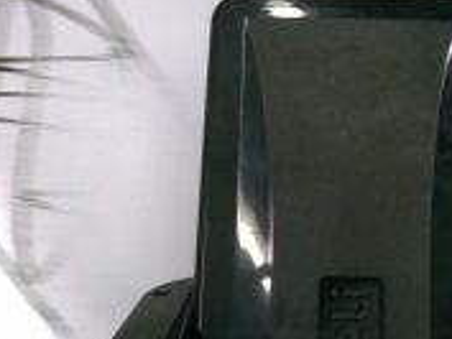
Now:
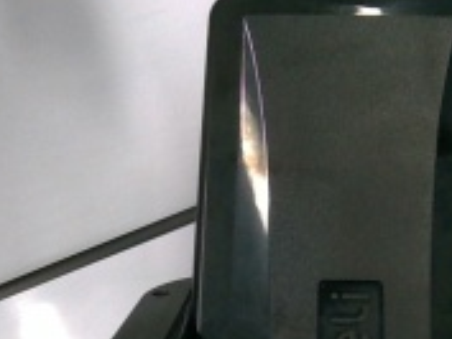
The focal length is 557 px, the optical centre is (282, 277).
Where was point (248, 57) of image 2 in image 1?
moved
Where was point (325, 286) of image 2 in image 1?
moved
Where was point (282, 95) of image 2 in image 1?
moved
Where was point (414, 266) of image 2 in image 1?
moved
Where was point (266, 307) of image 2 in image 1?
moved
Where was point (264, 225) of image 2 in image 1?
moved
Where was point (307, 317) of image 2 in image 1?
moved
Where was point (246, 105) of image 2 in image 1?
moved
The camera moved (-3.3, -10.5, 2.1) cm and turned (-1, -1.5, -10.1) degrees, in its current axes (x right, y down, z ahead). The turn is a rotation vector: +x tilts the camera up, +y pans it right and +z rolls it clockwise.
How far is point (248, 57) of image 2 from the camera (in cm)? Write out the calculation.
Same point in image 1: it moved, so can't triangulate
Depth by eye: about 8.4 cm
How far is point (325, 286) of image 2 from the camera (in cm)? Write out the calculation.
Same point in image 1: it moved, so can't triangulate
Depth by eye: about 7.7 cm
